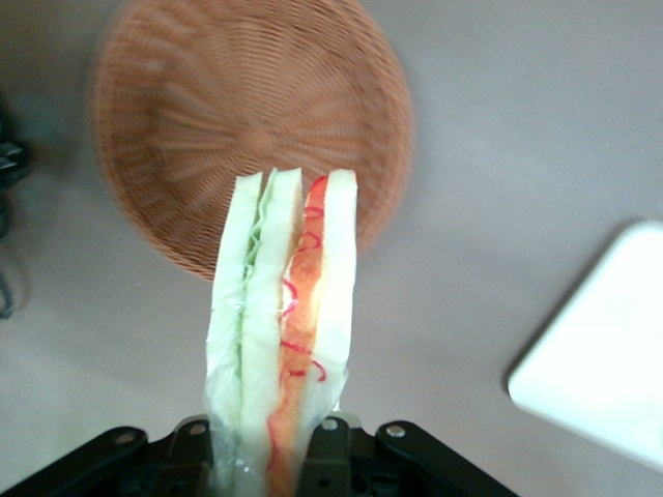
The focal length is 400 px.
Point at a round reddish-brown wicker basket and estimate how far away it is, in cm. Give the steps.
Pixel: (218, 90)
Opposite edges: (96, 139), (411, 139)
Size in the image = 411 - 96 = 315 px
True size ≈ 28.9 cm
Distance from the camera = focal length × true size / size in the image = 400 × 28.9 / 315 = 36.7 cm
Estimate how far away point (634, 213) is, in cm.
43.1
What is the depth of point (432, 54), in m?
0.382
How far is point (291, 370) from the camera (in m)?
0.111
